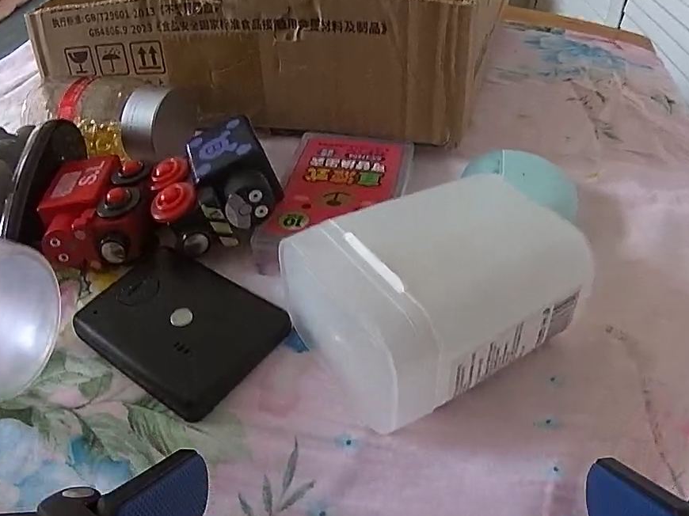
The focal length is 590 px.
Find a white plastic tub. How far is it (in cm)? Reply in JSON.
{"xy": [442, 295], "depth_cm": 15.8}
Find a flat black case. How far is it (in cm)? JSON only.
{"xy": [181, 325], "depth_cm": 19.0}
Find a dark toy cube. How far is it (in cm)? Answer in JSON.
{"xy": [228, 167], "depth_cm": 21.2}
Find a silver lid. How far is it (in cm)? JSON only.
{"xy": [154, 115], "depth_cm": 24.1}
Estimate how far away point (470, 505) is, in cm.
15.7
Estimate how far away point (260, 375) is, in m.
0.19
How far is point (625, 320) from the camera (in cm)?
20.7
